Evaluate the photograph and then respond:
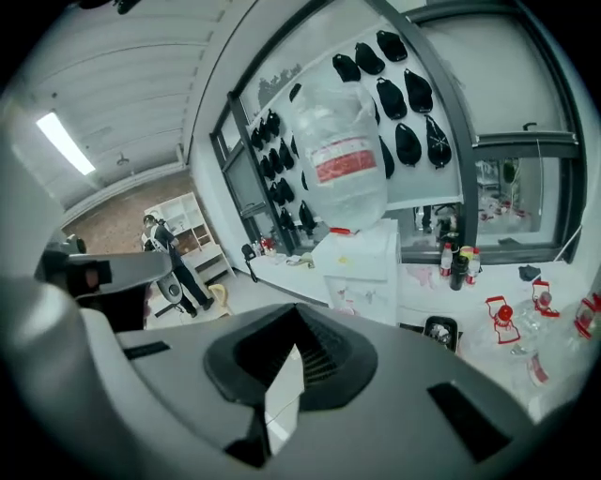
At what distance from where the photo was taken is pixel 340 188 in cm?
41.0

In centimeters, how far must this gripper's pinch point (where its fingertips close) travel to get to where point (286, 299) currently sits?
171.8

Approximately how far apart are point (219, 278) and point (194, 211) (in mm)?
1570

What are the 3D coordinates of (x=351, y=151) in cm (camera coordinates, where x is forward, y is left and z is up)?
(35.4, -14.7, 24.2)

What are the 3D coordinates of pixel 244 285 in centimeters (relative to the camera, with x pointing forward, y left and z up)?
(229.9, 95.7, -85.5)

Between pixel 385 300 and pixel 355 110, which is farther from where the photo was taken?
pixel 385 300

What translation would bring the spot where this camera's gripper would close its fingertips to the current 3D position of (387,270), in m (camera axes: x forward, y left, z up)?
(0.278, -0.273, -0.051)

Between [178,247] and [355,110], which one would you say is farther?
[178,247]

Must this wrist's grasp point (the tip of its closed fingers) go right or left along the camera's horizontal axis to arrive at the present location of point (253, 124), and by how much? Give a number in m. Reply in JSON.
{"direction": "left", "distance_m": 0.513}

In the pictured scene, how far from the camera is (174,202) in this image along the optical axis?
219.5cm

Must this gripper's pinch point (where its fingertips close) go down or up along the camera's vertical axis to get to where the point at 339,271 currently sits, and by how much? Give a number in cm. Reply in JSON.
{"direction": "down", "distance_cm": 7.4}

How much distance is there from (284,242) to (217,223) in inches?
64.25

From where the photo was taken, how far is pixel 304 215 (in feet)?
4.443

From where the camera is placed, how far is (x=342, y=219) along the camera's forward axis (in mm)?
467

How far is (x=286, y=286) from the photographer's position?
1.632 metres

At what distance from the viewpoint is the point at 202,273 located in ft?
8.811

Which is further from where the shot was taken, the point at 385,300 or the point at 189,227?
the point at 189,227

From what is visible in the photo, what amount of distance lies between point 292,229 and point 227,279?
2.068 m

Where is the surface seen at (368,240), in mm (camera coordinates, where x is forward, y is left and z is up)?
(437, -225, -13)

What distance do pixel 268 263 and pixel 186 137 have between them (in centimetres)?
264.6

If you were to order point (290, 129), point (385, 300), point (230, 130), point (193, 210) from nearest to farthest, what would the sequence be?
1. point (385, 300)
2. point (290, 129)
3. point (230, 130)
4. point (193, 210)

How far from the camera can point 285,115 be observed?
3.362 ft

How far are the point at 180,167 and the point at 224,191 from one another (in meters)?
1.457

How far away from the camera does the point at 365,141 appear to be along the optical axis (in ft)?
1.152

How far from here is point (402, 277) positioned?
0.778 meters

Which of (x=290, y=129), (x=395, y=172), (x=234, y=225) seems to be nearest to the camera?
(x=395, y=172)

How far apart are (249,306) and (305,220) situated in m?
1.384
